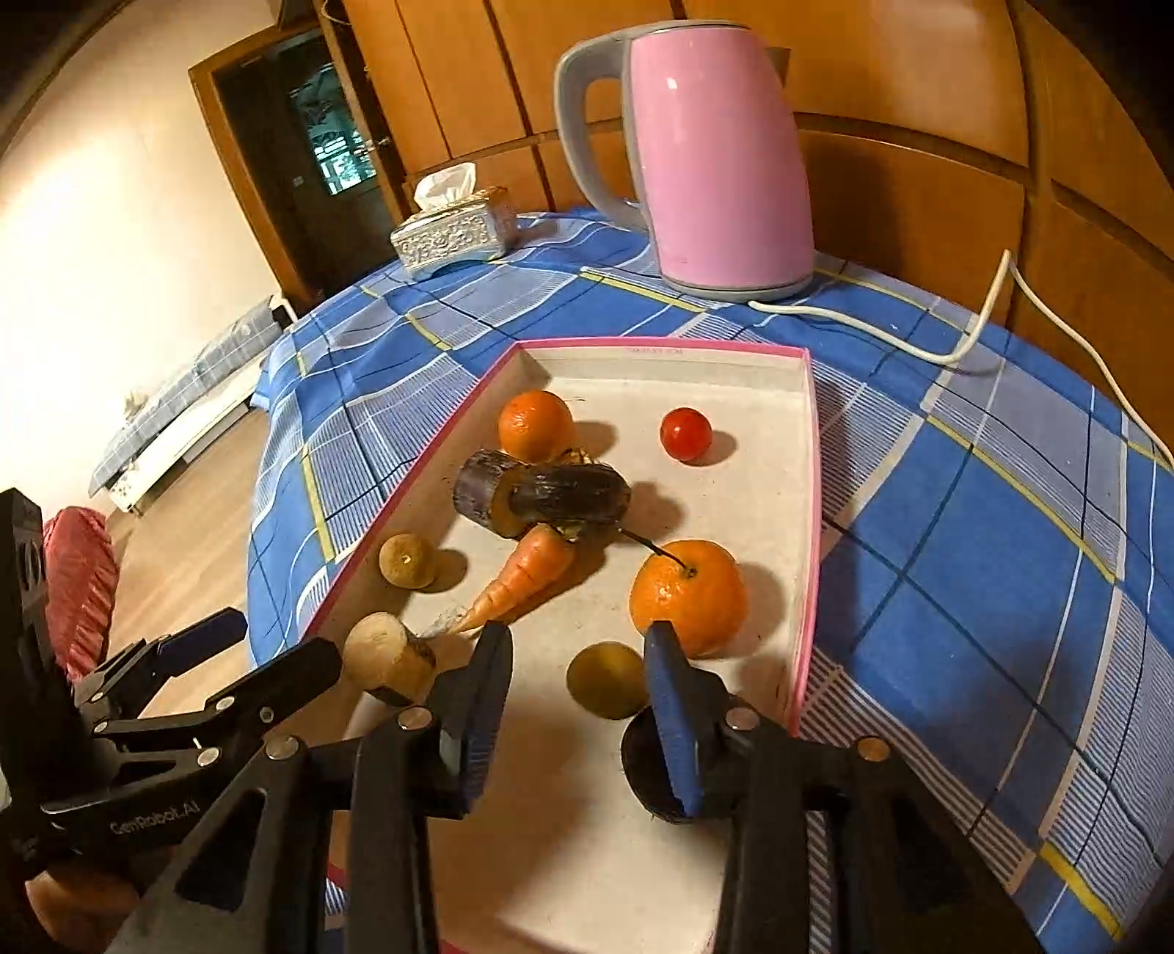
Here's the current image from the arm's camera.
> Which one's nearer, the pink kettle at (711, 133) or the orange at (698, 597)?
It's the orange.
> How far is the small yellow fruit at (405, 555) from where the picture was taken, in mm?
About 190mm from the camera.
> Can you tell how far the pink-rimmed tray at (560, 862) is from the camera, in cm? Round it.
The pink-rimmed tray at (560, 862) sits about 12cm away.
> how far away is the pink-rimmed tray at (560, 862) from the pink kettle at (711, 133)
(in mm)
approx 404mm
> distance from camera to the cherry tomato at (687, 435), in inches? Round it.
Looks like 8in.
